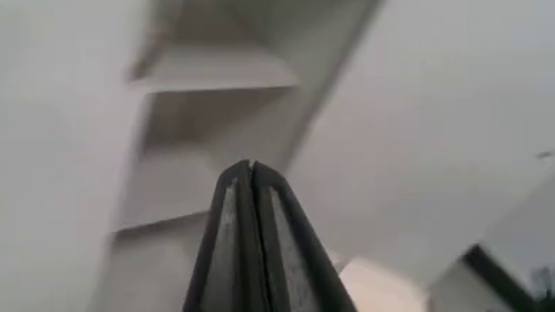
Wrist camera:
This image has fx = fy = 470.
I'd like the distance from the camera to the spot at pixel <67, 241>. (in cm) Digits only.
41.2
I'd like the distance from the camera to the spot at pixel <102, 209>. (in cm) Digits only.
42.4
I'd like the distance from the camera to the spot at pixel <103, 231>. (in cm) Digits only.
43.9
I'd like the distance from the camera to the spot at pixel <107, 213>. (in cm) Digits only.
43.3
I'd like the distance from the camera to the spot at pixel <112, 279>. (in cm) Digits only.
63.2
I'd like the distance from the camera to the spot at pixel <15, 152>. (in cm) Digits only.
33.0
